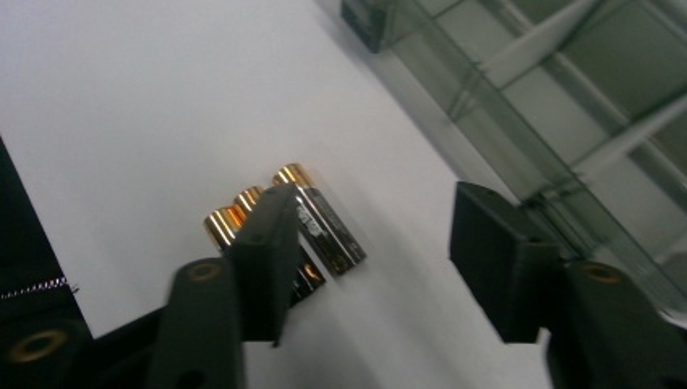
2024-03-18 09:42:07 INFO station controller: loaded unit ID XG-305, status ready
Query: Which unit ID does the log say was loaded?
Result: XG-305
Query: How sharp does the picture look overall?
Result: Somewhat soft and grainy
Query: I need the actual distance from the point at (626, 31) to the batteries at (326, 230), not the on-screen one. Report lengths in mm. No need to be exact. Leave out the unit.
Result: 137
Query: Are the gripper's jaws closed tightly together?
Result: No, there is a wide gap between them.
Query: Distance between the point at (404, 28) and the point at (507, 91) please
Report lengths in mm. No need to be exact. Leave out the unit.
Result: 57
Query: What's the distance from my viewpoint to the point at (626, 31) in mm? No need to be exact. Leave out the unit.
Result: 132
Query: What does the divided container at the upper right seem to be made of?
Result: Clear plastic or glass
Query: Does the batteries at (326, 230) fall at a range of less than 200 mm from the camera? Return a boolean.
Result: True
